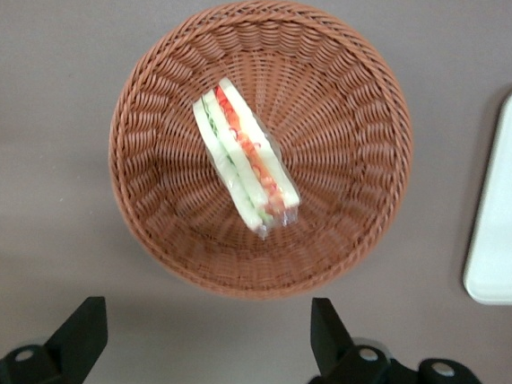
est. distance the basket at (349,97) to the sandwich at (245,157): 14.4 cm
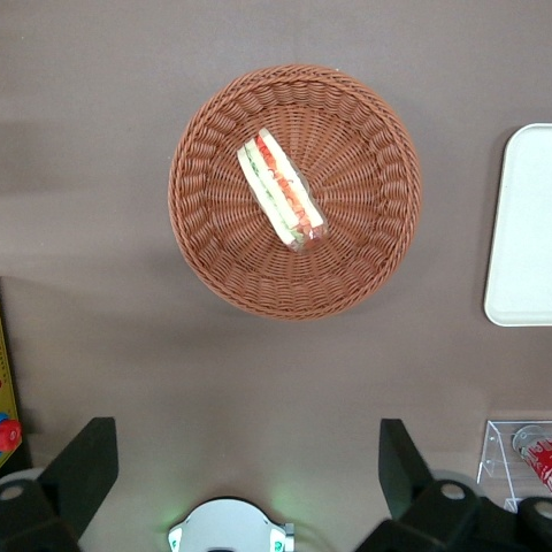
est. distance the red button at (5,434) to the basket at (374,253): 54.9 cm
